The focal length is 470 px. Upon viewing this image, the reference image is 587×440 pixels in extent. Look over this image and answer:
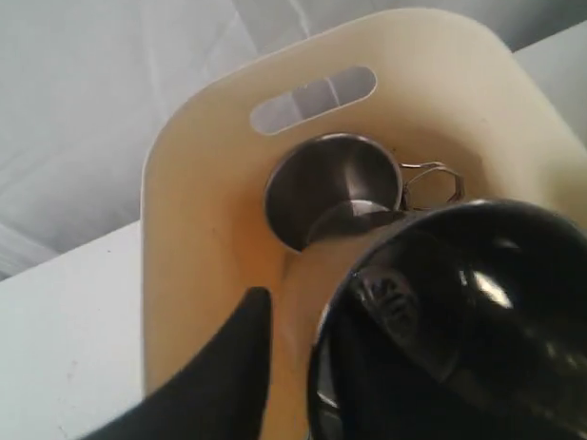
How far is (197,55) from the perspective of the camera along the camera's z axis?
361 millimetres

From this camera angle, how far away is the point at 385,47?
0.802 feet

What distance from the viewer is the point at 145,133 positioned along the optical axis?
41.4 cm

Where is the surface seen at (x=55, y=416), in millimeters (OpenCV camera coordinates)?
(-180, 149, 366)

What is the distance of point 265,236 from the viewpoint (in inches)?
12.77

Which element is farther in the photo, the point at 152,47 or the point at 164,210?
the point at 152,47

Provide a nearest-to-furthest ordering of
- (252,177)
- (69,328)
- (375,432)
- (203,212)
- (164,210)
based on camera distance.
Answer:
(375,432), (164,210), (203,212), (252,177), (69,328)

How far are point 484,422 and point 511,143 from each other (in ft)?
0.592

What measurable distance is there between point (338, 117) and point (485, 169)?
0.092m

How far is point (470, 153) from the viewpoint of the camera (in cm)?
25.9

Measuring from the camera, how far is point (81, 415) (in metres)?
0.359

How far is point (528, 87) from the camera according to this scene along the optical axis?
0.621ft

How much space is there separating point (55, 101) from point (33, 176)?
0.094 metres

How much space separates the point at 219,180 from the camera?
0.281 metres

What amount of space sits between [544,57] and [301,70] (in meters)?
0.234

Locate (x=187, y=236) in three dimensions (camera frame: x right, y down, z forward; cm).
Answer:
(-5.5, 0.8, 24.4)

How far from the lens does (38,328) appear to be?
41.2 cm

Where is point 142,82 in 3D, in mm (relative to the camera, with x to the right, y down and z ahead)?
(-121, -110, 370)

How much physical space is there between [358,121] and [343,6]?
12.0 cm

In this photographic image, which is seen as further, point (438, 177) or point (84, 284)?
point (84, 284)

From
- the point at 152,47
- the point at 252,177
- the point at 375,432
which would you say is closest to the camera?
the point at 375,432

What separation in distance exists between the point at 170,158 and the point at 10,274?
388 mm

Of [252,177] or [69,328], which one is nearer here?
[252,177]
